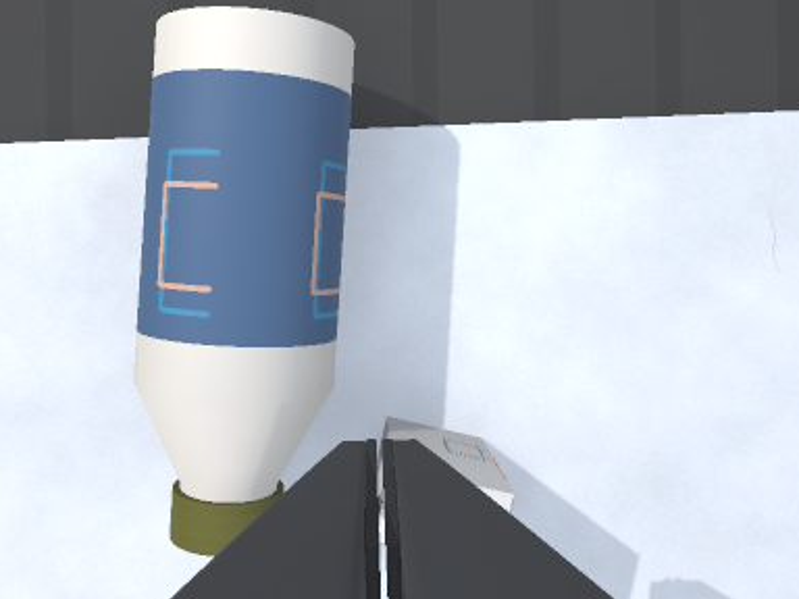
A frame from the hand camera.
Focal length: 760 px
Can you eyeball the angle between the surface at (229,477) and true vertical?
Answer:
61 degrees
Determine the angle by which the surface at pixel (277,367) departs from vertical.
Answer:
59 degrees
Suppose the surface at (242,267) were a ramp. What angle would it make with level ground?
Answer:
9 degrees
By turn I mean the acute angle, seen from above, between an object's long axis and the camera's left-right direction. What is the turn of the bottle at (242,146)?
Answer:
86 degrees
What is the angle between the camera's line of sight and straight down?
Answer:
5 degrees
